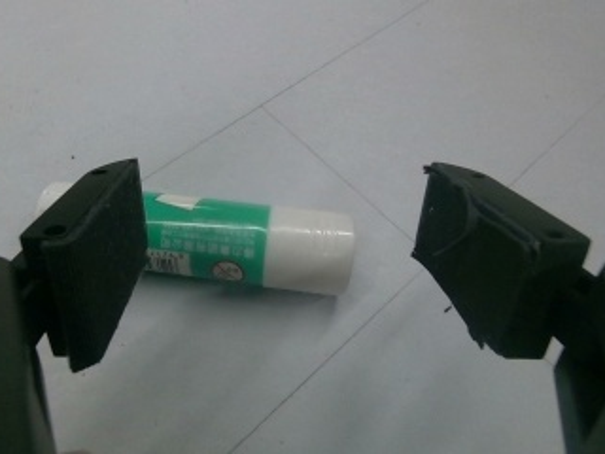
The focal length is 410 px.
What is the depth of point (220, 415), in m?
0.120
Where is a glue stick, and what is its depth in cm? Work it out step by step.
Position in the image: (252, 248)
Endpoints: (242, 281), (251, 205)
Apparent span = √((251 - 242)² + (281 - 205)²) = 77 px
Actual span ≈ 2.3 cm
Depth = focal length · actual span / apparent span = 410 · 2.3 / 77 = 12.2 cm
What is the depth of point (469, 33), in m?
0.201
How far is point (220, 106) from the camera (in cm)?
17.6
